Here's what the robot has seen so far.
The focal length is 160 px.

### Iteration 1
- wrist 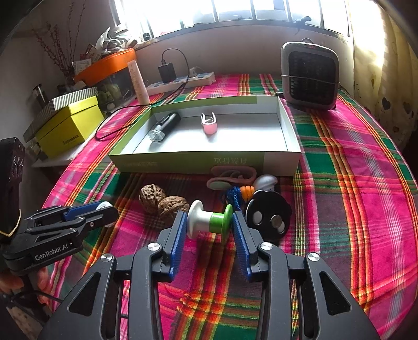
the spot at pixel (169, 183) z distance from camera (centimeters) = 18.8

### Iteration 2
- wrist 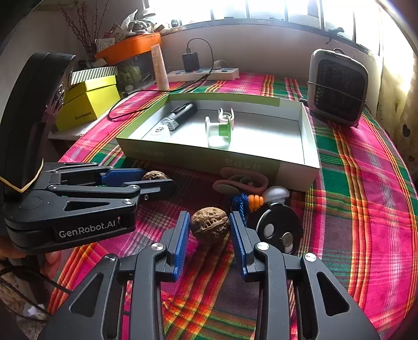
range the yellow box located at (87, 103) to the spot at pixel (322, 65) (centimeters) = 56.0
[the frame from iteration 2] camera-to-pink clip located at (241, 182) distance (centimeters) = 14.2
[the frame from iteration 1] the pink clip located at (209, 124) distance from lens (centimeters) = 22.6
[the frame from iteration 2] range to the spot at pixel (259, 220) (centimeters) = 10.3
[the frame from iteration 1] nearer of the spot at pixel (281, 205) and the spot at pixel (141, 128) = spot at pixel (281, 205)
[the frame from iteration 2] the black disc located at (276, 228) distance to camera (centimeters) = 10.2
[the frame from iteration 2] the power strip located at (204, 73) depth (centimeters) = 41.4
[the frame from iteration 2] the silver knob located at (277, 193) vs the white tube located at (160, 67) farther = white tube
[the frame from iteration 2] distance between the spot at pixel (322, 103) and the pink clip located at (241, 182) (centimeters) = 22.8
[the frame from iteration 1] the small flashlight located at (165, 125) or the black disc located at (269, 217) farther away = small flashlight
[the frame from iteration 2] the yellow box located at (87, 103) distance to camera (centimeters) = 33.1
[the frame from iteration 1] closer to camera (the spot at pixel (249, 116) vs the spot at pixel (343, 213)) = spot at pixel (343, 213)
